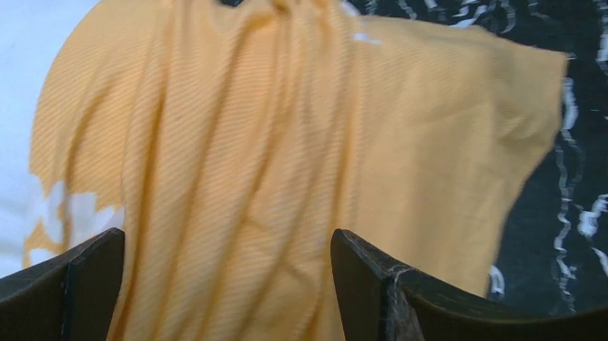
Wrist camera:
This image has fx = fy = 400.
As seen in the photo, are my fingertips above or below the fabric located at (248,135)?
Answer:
Below.
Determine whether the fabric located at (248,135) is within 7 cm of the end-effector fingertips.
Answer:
Yes.
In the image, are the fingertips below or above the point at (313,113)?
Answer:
Below.
